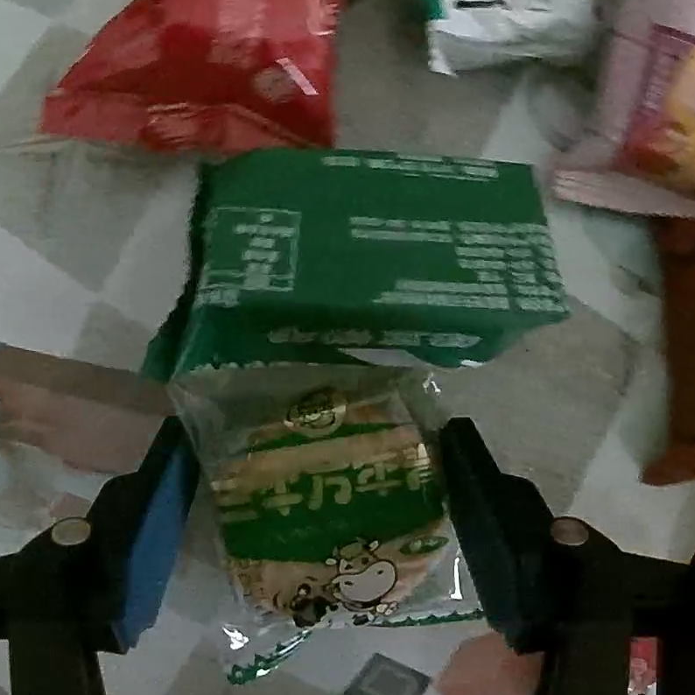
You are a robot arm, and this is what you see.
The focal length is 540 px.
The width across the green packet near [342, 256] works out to 4.2 cm.
